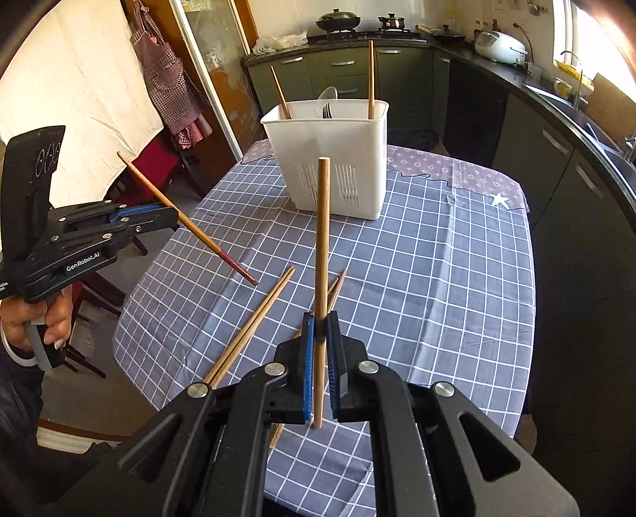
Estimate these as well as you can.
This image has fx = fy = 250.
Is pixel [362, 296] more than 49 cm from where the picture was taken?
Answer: no
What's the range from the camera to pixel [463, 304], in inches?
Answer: 9.6 in
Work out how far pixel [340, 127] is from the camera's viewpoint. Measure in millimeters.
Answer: 222 mm
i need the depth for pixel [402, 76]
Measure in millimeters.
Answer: 1224 mm
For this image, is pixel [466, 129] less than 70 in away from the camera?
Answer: yes
